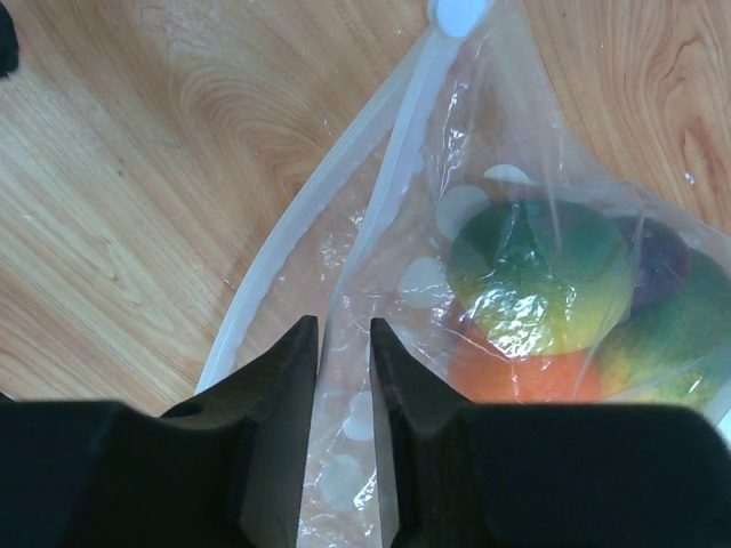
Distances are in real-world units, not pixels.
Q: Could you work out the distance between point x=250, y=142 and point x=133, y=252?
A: Around 7.3 cm.
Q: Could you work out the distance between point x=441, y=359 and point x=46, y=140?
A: Around 20.6 cm.
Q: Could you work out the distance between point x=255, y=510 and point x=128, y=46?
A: Around 17.7 cm.
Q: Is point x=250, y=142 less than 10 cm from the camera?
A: No.
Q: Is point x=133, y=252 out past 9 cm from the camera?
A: Yes.
